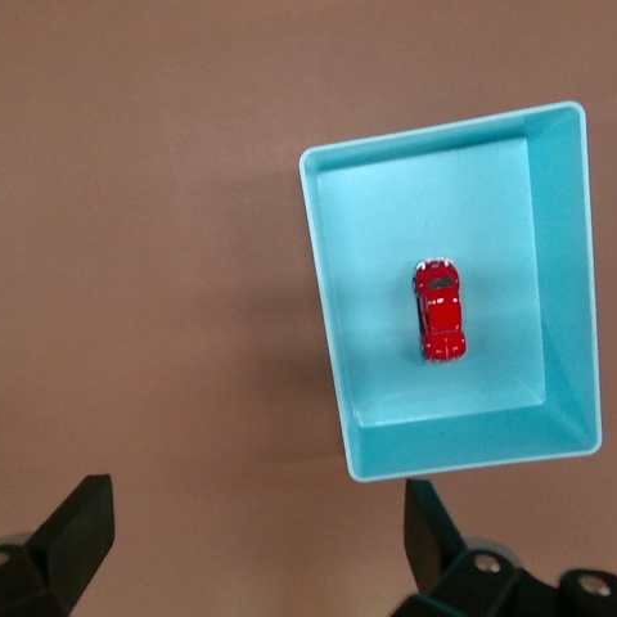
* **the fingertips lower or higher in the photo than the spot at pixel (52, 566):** Higher
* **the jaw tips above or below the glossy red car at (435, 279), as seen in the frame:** Below
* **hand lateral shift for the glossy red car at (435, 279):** Right: 15.8 cm
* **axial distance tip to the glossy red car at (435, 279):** 35.6 cm
